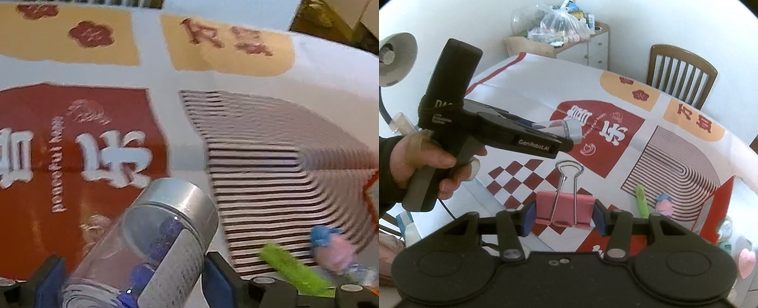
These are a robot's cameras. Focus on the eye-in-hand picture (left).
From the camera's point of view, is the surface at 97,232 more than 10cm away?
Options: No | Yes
Yes
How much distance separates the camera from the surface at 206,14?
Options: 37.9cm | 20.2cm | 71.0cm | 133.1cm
133.1cm
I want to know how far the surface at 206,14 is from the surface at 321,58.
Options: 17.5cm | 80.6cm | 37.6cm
80.6cm
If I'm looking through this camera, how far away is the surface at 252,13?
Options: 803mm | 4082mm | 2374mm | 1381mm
1381mm
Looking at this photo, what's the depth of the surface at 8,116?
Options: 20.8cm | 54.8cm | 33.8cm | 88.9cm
33.8cm
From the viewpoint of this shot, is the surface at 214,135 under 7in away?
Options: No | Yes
No
